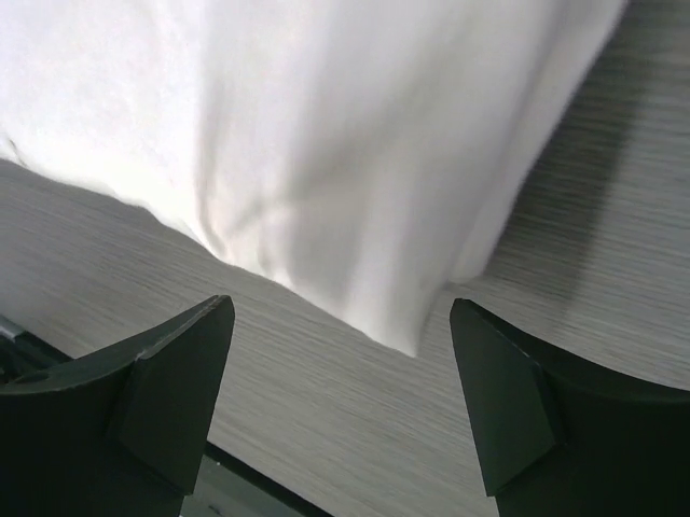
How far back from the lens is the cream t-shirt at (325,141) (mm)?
About 130 millimeters from the camera.

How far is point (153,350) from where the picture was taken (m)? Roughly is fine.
Roughly 0.09 meters from the viewpoint.

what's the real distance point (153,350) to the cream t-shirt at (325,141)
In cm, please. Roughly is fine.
It's about 8 centimeters.

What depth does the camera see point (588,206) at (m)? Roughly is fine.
It's roughly 0.14 meters from the lens.

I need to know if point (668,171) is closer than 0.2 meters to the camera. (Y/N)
Y.

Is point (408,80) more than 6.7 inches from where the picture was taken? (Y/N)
N.

